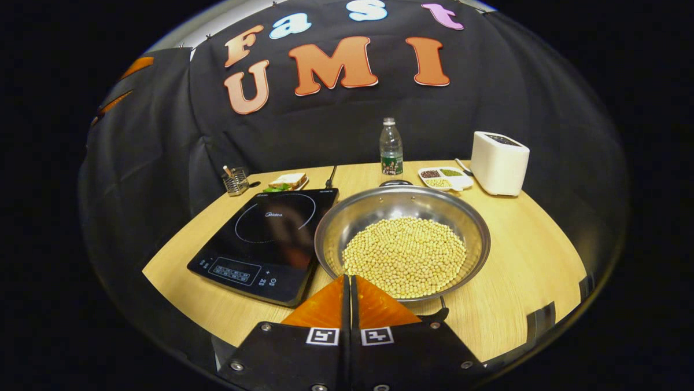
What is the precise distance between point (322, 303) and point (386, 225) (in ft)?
0.799

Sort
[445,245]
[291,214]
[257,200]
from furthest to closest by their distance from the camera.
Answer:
[257,200], [291,214], [445,245]

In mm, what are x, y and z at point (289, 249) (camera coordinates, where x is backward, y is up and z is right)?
(-265, -95, -89)

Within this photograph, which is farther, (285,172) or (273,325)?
(285,172)

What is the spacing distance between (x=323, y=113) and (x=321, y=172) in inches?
11.36

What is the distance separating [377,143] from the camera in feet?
2.511

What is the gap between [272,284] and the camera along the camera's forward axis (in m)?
0.203

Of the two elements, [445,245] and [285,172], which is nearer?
[445,245]

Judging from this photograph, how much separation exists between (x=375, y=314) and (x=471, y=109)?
2.972 feet

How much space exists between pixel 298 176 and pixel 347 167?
0.231 m

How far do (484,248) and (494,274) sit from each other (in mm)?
90

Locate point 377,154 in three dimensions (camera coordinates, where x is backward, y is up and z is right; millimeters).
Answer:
(-793, 202, 136)

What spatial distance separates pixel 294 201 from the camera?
0.418 metres

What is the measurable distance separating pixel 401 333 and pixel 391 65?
0.875 m

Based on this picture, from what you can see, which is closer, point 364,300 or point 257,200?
point 364,300

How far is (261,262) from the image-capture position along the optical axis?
0.241 metres

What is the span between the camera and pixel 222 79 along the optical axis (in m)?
0.612

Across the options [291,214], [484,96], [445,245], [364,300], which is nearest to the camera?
[364,300]

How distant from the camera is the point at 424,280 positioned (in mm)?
206

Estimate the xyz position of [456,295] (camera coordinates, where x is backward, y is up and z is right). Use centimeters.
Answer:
(-19.1, -15.7, 15.3)

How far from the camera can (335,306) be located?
0.093 meters

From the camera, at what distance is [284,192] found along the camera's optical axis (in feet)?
1.546

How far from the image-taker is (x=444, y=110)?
25.49 inches
